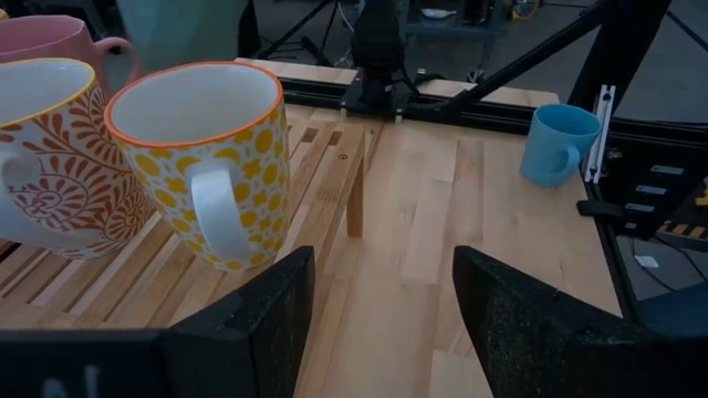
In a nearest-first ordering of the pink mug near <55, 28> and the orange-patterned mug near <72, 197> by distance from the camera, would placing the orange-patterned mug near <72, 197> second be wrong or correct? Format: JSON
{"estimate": "wrong"}

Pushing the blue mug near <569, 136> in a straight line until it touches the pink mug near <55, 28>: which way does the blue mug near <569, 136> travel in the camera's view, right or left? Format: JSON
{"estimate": "left"}

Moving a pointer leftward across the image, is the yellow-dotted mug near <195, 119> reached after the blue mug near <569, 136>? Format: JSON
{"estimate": "yes"}

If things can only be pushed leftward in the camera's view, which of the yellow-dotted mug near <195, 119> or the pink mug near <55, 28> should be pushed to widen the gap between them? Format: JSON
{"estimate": "the pink mug"}

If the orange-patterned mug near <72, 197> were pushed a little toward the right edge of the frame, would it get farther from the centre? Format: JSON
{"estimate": "no"}

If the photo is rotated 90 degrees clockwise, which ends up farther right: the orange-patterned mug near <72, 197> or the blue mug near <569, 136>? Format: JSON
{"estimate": "the blue mug"}

